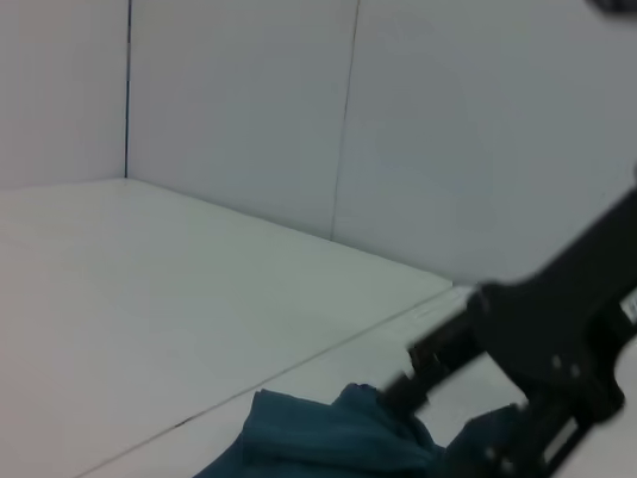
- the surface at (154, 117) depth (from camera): 45.0 in
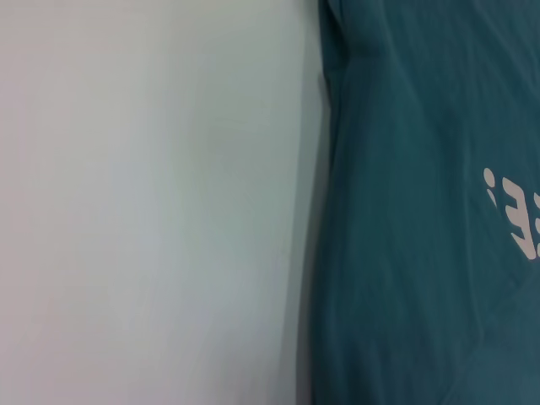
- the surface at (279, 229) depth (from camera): 8.6 in
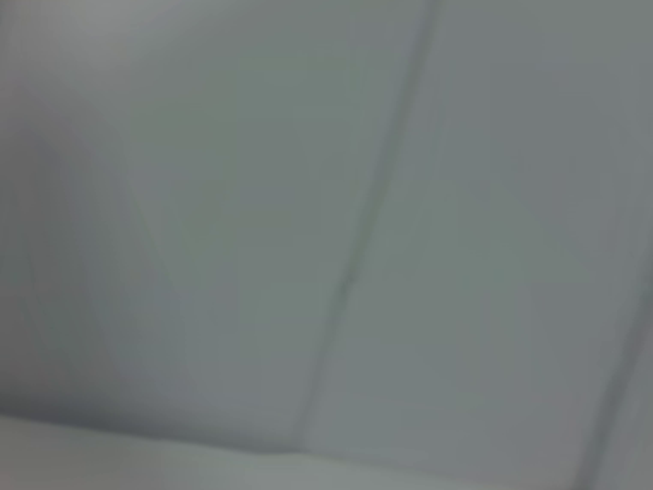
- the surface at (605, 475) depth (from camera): 48.7 in
